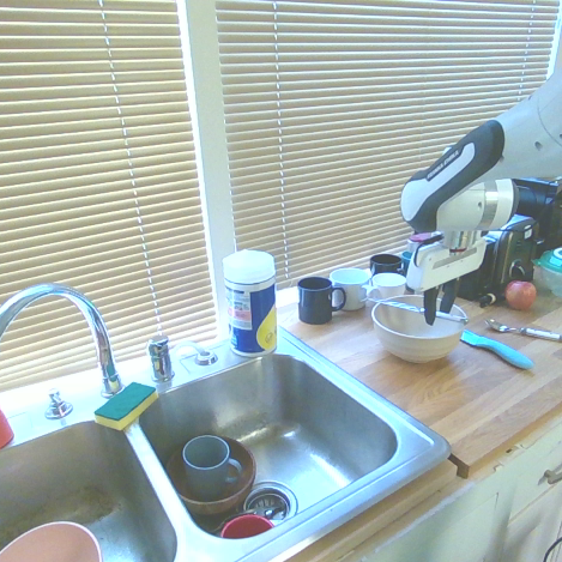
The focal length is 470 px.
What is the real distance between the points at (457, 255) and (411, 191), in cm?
22.6
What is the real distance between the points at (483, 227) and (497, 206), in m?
0.039
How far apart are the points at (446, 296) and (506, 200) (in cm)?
28.3
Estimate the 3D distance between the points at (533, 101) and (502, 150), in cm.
5.9
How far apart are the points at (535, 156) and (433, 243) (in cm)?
32.2
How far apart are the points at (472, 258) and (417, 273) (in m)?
0.157
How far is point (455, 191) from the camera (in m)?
0.646
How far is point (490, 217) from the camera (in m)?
0.729
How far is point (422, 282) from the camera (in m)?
0.849
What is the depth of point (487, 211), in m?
0.723
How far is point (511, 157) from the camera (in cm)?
55.7
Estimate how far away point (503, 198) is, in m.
0.718
